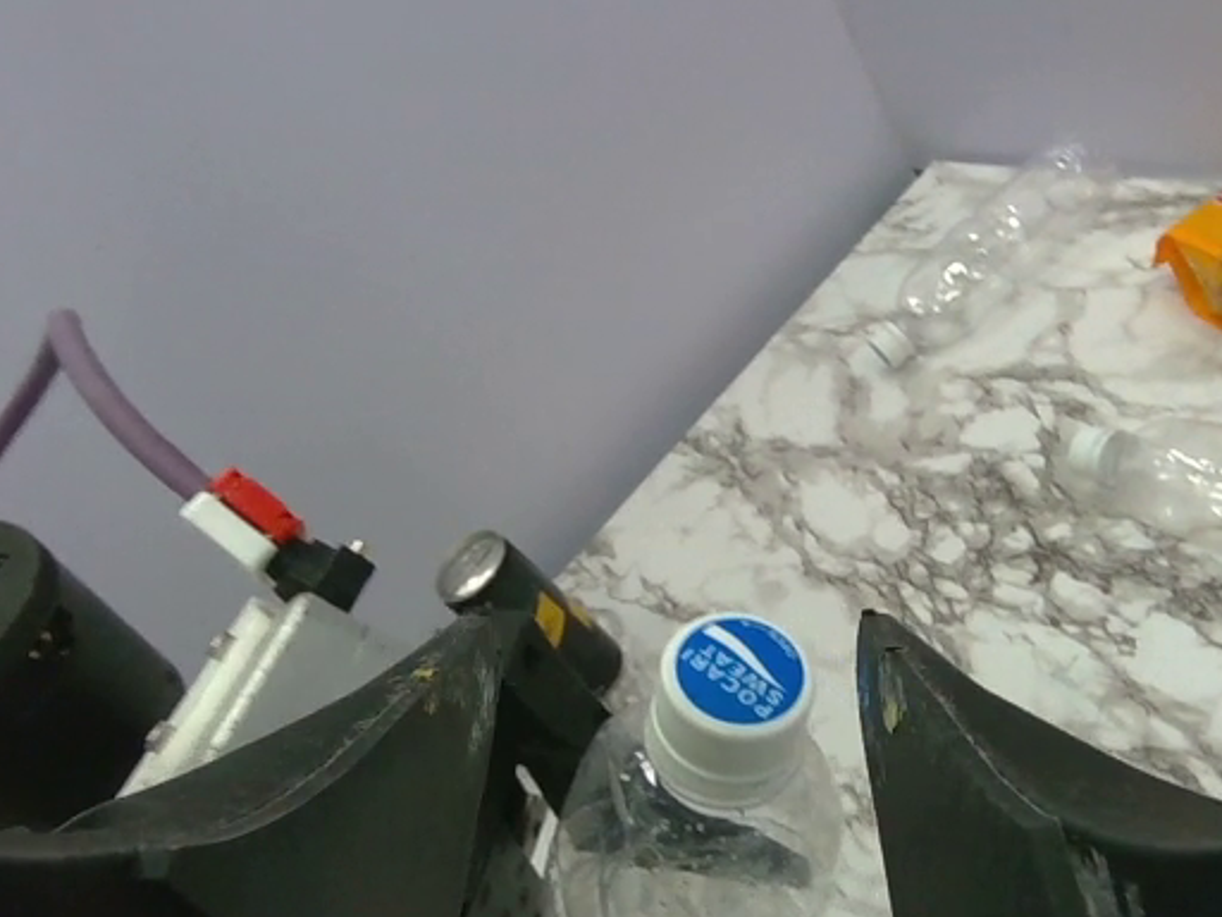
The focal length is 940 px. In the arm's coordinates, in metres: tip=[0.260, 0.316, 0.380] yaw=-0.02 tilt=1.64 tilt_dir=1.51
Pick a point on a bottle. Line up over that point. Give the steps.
Bottle: at (693, 856)
Going straight down, the gripper lands at: (753, 722)
Gap right in the picture ≈ -0.031 m
Gap up in the picture ≈ -0.005 m
Picture right, in the arm's axes = (cos(yaw), sin(yaw)) = (cos(-0.02), sin(-0.02)) = (1.000, -0.020)
Picture up, in the arm's axes = (-sin(yaw), cos(yaw)) = (0.020, 1.000)
Move = gap right × picture right + gap up × picture up = -0.031 × (1.000, -0.020) + (-0.005) × (0.020, 1.000) = (-0.031, -0.004) m
New position = tip + move = (0.260, 0.316) + (-0.031, -0.004) = (0.229, 0.312) m
Length of the move = √((-0.031)² + (-0.004)²) = 0.031 m
Lined up before the move (within 0.02 m)? 0.031 ≥ 0.02, so no
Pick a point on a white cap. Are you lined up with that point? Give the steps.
White cap: at (724, 731)
Going straight down, the gripper lands at: (753, 722)
Gap right in the picture ≈ -0.004 m
Gap up in the picture ≈ -0.002 m
Picture right, in the arm's axes = (cos(yaw), sin(yaw)) = (cos(-0.02), sin(-0.02)) = (1.000, -0.020)
Picture up, in the arm's axes = (-sin(yaw), cos(yaw)) = (0.020, 1.000)
Move = gap right × picture right + gap up × picture up = -0.004 × (1.000, -0.020) + (-0.002) × (0.020, 1.000) = (-0.004, -0.002) m
New position = tip + move = (0.260, 0.316) + (-0.004, -0.002) = (0.256, 0.314) m
Length of the move = √((-0.004)² + (-0.002)²) = 0.004 m
Lined up (within 0.02 m)? 0.004 < 0.02, so yes
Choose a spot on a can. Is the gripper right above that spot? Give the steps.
Can: at (485, 576)
Going straight down, the gripper lands at: (753, 722)
Gap right in the picture ≈ -0.268 m
Gap up in the picture ≈ 0.291 m
Picture right, in the arm's axes = (cos(yaw), sin(yaw)) = (cos(-0.02), sin(-0.02)) = (1.000, -0.020)
Picture up, in the arm's axes = (-sin(yaw), cos(yaw)) = (0.020, 1.000)
Move = gap right × picture right + gap up × picture up = -0.268 × (1.000, -0.020) + 0.291 × (0.020, 1.000) = (-0.262, 0.296) m
New position = tip + move = (0.260, 0.316) + (-0.262, 0.296) = (-0.002, 0.612) m
Length of the move = √((-0.262)² + 0.296²) = 0.395 m
Lined up (within 0.02 m)? 0.395 ≥ 0.02, so no
